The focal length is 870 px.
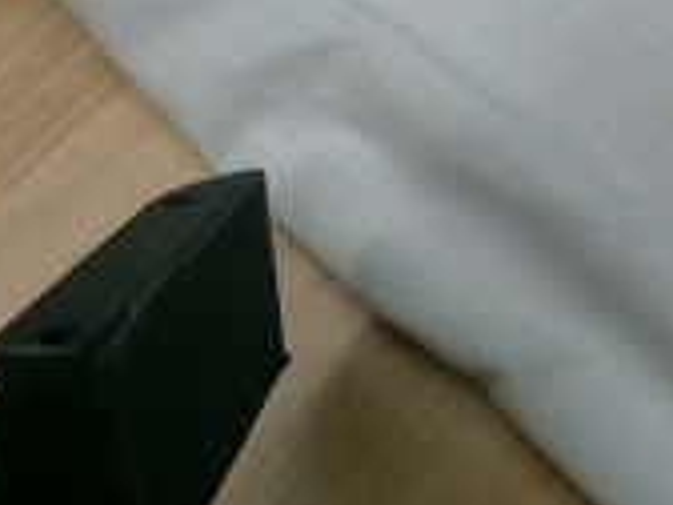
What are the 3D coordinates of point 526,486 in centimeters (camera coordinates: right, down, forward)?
(2.3, 2.8, 10.4)

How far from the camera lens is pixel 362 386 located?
11.3cm

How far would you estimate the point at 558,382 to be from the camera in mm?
106

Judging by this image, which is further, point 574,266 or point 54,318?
point 574,266

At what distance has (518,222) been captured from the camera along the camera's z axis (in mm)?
115

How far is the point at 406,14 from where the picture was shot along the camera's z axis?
0.130 meters

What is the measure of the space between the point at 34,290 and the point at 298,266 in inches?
1.41

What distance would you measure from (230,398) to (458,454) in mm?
34

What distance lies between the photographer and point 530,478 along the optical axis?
0.104 m

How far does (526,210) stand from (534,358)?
2.0 centimetres

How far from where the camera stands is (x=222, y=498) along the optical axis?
113mm

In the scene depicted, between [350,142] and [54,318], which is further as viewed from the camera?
[350,142]

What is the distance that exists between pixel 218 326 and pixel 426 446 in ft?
0.121

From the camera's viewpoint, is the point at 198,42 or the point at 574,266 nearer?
the point at 574,266

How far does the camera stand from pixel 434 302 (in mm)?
114

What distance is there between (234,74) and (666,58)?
2.48 inches

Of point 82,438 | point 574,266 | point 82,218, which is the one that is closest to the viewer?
point 82,438

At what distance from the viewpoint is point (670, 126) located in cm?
11.4

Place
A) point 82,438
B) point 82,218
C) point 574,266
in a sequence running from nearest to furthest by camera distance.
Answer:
point 82,438 < point 574,266 < point 82,218

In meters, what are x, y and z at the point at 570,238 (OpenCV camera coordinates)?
(0.031, -0.002, 0.112)

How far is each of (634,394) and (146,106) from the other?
0.081 meters

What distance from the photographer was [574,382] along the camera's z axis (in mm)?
105

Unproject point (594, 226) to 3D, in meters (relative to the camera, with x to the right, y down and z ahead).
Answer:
(0.034, -0.003, 0.112)
